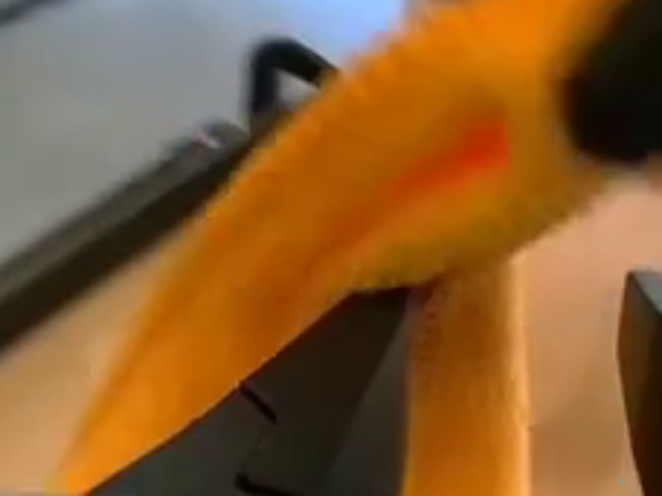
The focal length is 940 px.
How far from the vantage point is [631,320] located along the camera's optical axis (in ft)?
0.328

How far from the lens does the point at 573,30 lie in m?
0.084

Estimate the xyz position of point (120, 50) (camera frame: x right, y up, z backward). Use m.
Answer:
(-0.448, 0.428, -2.049)

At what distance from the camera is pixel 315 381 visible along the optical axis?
3.10 inches

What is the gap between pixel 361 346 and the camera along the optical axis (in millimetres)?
86

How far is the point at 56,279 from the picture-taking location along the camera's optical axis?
53.9cm

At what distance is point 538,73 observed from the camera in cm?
8.7

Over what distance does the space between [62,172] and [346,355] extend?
1.782 meters

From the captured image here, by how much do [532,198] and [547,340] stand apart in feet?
1.581

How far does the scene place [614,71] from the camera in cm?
7.9

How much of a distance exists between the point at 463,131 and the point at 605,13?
0.064 ft

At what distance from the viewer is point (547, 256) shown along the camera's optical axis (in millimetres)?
603

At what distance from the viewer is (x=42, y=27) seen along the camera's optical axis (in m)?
2.078

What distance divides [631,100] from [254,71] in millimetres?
619

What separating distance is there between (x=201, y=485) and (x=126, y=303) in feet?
1.622

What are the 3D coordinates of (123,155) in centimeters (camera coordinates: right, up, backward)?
(-39.0, 18.1, -183.1)

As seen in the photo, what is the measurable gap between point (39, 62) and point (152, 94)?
251 millimetres

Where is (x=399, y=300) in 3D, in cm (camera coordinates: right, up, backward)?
(0.7, -0.5, -9.8)
